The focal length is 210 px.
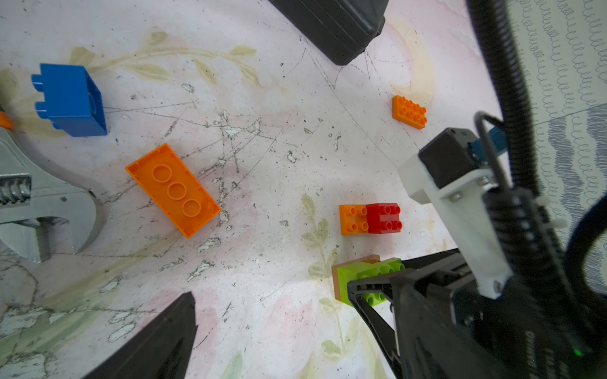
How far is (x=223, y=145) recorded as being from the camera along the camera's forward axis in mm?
195

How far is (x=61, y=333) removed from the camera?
0.429ft

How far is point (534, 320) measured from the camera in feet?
0.33

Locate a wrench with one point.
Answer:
(39, 210)

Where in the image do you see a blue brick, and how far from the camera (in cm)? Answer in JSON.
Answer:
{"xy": [70, 102], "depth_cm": 12.6}

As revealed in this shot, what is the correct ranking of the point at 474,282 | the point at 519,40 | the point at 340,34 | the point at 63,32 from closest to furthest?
1. the point at 474,282
2. the point at 63,32
3. the point at 340,34
4. the point at 519,40

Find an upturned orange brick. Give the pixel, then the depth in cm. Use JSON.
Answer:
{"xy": [173, 190], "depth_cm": 16.0}

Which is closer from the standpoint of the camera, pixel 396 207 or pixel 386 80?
pixel 396 207

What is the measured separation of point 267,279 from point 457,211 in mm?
156

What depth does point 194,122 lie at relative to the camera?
18.6 cm

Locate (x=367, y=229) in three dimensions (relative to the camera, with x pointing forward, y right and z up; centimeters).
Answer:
(24.0, 7.7, -4.7)

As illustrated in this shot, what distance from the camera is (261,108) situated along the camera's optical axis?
21.8cm

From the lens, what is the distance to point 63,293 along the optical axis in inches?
5.26

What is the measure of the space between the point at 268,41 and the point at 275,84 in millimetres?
47

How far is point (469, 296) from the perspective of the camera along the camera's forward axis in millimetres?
114

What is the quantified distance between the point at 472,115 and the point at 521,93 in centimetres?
45.1

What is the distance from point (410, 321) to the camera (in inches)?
3.54

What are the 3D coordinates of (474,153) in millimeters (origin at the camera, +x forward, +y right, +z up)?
(128, 105, 17)

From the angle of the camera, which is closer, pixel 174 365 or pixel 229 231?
pixel 174 365

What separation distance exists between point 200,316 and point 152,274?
48 millimetres
